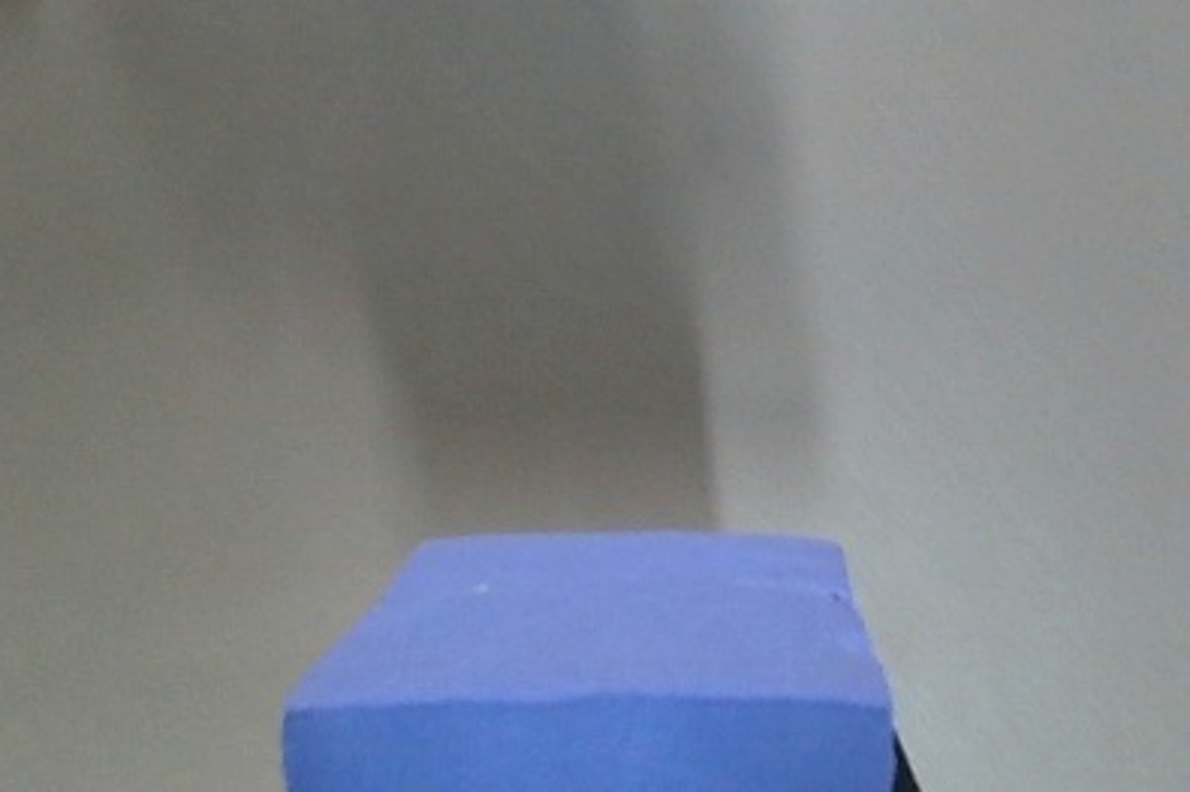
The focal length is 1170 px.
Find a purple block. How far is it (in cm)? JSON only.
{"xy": [588, 772], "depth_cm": 11.2}
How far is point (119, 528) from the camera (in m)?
0.257
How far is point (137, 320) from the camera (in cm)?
25.5
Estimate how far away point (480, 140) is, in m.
0.256
